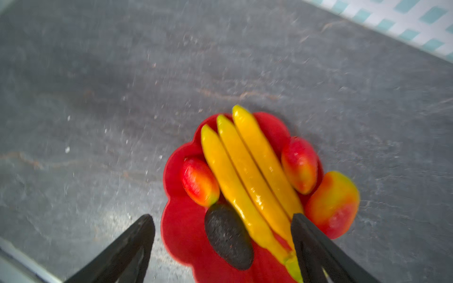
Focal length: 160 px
Swinging the camera right or left: which one points it more away from the mango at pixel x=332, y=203?
Answer:
left
Turn the picture a quarter turn counterclockwise: would the avocado be above or below the mango?
Answer:
below
